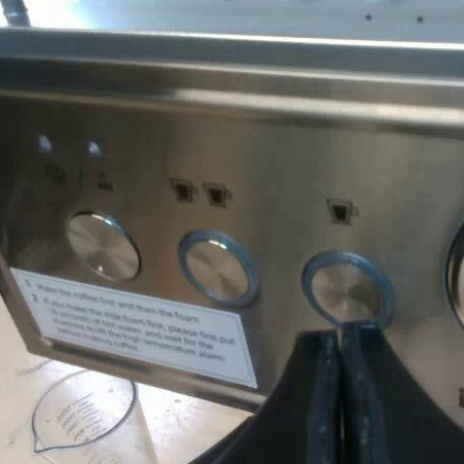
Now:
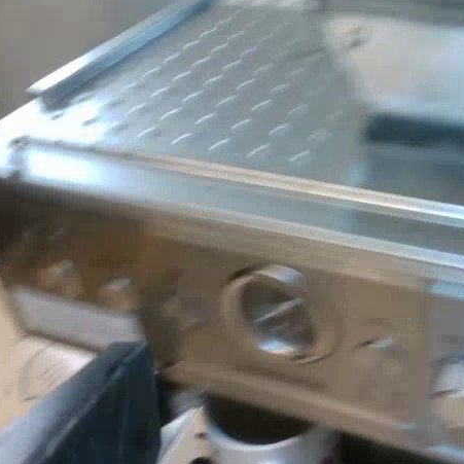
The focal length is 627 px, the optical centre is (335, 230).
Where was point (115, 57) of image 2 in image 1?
out of view
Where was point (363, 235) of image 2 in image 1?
out of view
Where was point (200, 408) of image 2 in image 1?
out of view
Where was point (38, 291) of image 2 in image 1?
[58, 267]
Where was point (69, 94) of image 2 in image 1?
out of view
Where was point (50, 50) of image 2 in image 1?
hidden
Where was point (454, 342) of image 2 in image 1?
out of view
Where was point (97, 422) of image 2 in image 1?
on the gripper
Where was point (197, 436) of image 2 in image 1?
out of view
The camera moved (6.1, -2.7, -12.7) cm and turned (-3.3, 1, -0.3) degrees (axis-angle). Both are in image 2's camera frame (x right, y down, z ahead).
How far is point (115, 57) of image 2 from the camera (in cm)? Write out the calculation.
In image 1: out of view, so can't triangulate
Estimated depth: about 33.4 cm
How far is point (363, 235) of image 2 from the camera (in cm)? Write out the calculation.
In image 1: out of view, so can't triangulate
Estimated depth: about 20.4 cm
